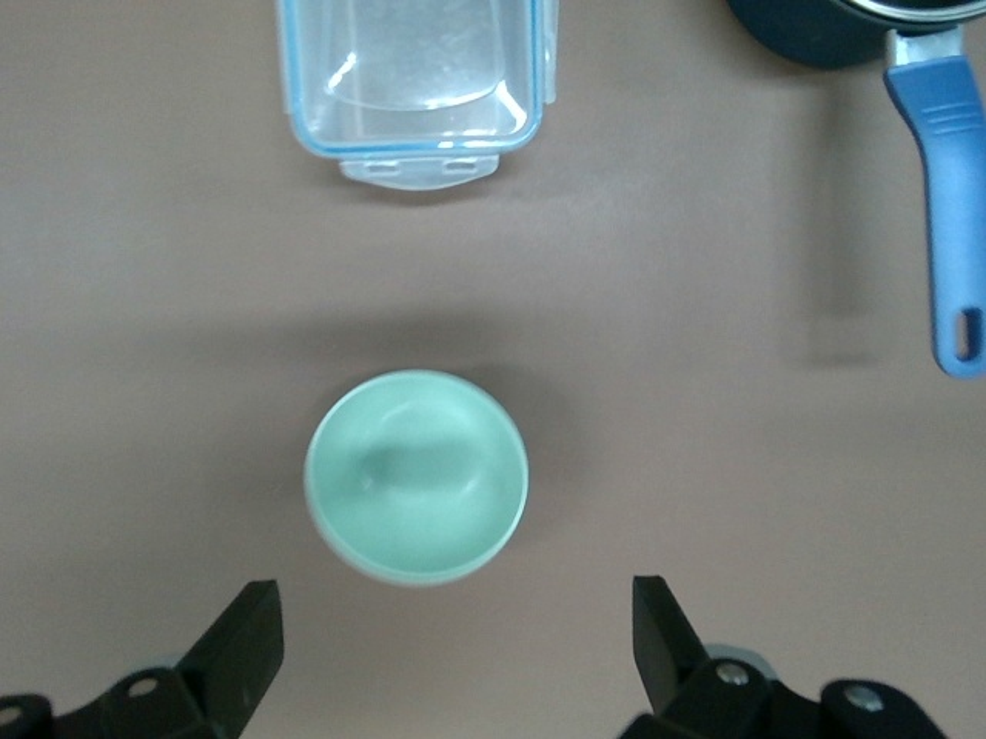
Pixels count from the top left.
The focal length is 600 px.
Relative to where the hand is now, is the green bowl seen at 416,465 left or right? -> Looks like left.
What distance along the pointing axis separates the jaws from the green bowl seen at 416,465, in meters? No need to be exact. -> About 0.23 meters along the axis.
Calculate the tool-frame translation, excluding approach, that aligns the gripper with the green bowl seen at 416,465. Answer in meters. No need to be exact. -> Go 0.04 meters left and 0.03 meters down.
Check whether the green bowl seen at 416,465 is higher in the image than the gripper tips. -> Yes.
